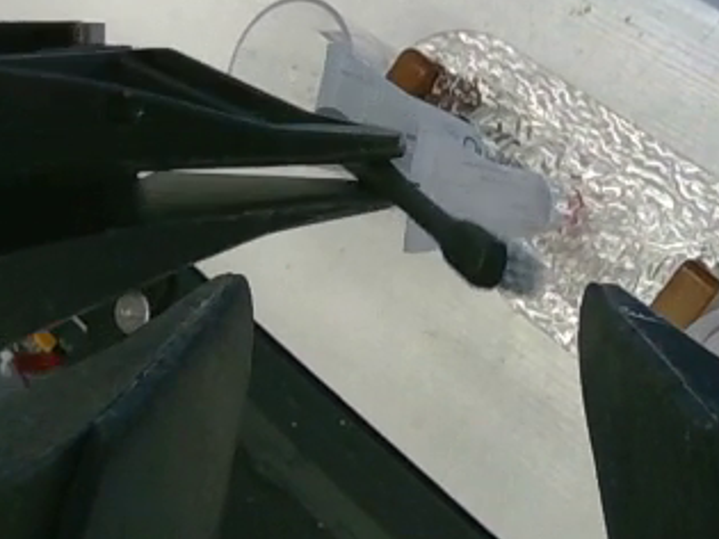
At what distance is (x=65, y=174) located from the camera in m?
0.199

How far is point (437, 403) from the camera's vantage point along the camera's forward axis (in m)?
0.519

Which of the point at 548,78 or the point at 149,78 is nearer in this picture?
the point at 149,78

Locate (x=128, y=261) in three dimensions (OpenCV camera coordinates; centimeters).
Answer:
(-5.3, -0.2, 21.3)

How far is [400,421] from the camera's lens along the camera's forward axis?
1.740 feet

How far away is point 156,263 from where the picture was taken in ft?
0.716

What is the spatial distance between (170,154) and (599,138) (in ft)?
1.035

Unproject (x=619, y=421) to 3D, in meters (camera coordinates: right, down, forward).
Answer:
(0.034, 0.020, 0.117)

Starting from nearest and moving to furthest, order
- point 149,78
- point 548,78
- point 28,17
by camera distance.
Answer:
point 149,78, point 548,78, point 28,17

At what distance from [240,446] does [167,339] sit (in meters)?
0.487

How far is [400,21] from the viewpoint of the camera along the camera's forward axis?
1.747 ft

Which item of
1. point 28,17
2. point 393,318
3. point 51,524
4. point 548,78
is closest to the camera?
point 51,524

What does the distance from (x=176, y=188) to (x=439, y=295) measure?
31.0 cm

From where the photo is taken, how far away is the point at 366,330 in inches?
21.37

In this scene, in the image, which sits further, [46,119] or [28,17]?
[28,17]

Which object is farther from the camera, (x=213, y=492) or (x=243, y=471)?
(x=243, y=471)

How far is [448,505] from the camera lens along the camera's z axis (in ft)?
1.690

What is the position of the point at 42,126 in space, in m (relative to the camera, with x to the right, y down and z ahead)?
(-0.065, -0.030, 0.187)

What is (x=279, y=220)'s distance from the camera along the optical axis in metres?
0.231

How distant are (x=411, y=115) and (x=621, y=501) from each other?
0.289 m

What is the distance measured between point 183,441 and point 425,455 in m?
0.424

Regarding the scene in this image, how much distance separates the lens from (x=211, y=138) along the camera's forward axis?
0.213 metres

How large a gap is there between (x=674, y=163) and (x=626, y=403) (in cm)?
36.8
